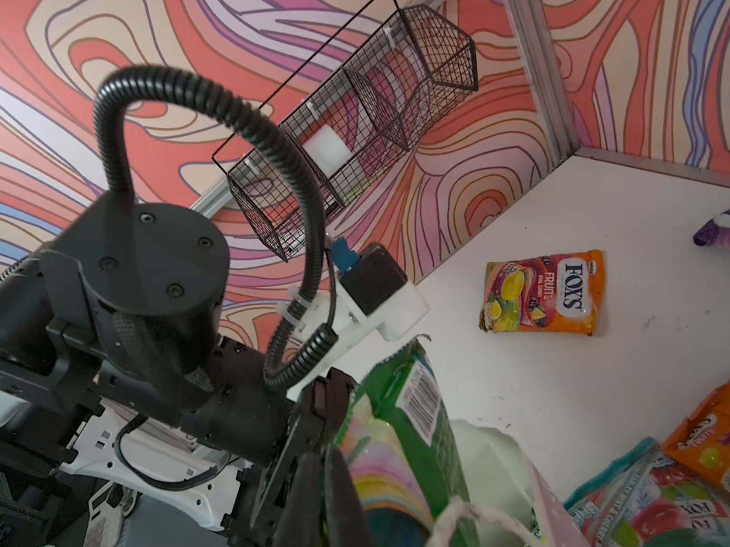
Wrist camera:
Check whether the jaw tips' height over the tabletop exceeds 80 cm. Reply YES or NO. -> NO
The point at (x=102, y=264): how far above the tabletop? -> 45.9 cm
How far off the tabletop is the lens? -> 47.5 cm
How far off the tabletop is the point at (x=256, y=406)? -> 35.3 cm
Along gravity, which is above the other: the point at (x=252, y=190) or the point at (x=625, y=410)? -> the point at (x=252, y=190)
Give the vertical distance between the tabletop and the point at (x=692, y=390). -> 0.0 cm
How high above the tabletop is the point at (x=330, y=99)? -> 35.7 cm
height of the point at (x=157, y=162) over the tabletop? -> 45.7 cm
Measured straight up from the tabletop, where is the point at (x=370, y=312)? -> 35.1 cm
